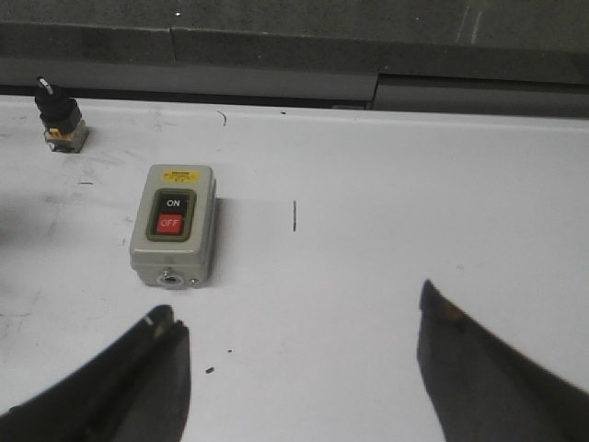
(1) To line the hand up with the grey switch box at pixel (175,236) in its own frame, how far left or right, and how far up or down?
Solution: 9.3 cm left / 6.9 cm down.
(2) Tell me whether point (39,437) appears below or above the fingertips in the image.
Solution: Below.
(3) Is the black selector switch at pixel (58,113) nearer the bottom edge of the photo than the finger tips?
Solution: No.
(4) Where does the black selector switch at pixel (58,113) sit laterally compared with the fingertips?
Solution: 22.7 cm left.
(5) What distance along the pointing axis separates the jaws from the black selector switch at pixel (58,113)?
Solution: 33.9 cm.
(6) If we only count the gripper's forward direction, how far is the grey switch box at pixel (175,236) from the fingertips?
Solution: 21.8 cm.
